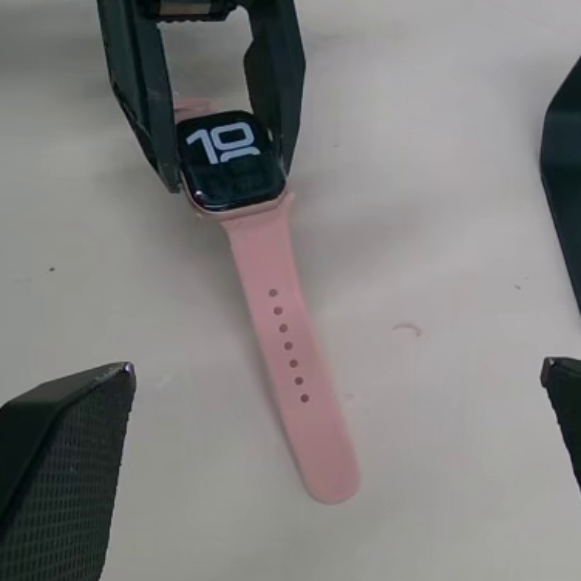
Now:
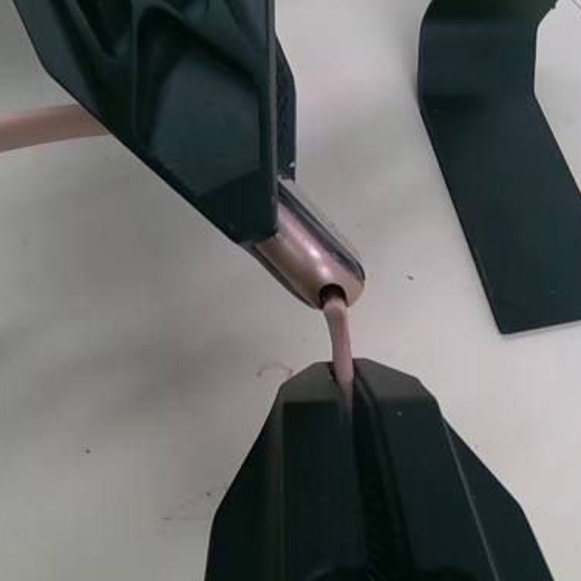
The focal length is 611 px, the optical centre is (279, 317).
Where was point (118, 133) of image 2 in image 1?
moved
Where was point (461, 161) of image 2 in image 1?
[569, 212]
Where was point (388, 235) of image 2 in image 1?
[504, 256]
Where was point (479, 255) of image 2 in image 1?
[576, 279]
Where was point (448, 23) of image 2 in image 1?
[569, 113]
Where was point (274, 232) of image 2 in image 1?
moved
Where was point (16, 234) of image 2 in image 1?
hidden
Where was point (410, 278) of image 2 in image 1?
[517, 287]
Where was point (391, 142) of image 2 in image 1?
[514, 195]
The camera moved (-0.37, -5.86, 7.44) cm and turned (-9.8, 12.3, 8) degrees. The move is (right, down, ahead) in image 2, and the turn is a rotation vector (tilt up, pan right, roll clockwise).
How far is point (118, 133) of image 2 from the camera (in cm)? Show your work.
Same point in image 1: it moved, so can't triangulate
Depth by eye ≈ 7.6 cm
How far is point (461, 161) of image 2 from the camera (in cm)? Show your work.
Same point in image 1: (569, 212)
Lens distortion: small
Without the rotation = (569, 212) rotated by (9.8, -12.3, -8) degrees = (407, 82)
Disparity in y = 82 - 161 = -79 px
Pixels from centre = 82 - 317 = -235 px
Depth = (focal length × move down - pixels from centre × move ahead) / disparity = (611 × (-5.86) - (-235) × 7.44) / (-79) = (-3580.46 - (-1748.4)) / (-79) = -1832.06 / (-79) = 23.2 cm
